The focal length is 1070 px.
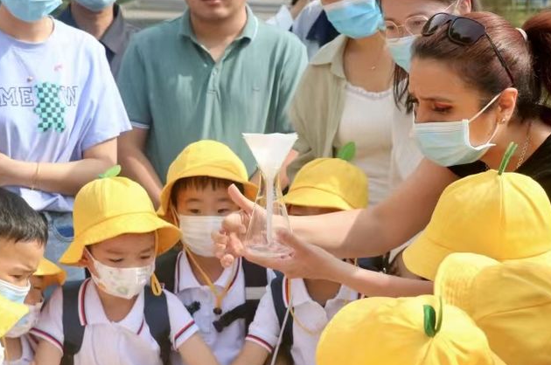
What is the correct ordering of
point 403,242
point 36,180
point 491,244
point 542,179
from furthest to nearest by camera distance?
point 36,180, point 403,242, point 542,179, point 491,244

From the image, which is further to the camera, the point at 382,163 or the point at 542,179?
the point at 382,163

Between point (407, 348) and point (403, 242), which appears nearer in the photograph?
point (407, 348)

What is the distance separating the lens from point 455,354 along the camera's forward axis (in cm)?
145

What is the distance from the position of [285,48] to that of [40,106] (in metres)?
1.04

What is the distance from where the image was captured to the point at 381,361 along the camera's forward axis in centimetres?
146

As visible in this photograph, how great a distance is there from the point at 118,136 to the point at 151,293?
0.77 meters

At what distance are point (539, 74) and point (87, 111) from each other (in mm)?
1738

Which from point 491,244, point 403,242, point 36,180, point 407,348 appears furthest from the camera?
point 36,180

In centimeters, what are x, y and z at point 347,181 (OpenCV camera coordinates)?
(25, 0, 368)

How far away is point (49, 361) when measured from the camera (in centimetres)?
349

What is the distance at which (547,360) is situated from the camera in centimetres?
158

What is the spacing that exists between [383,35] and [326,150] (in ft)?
1.53

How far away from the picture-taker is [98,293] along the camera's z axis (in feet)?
11.8

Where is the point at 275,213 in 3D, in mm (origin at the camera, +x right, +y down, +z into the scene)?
(-1, 82, 2835)

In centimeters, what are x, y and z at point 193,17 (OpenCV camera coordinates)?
(-32, -65, 421)

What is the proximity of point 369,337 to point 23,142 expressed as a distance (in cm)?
242

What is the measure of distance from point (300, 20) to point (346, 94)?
135 cm

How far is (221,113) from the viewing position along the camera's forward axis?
4.12m

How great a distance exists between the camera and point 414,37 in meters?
3.33

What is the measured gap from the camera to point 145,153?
421cm

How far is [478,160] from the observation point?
286 cm

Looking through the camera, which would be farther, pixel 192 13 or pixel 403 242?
pixel 192 13
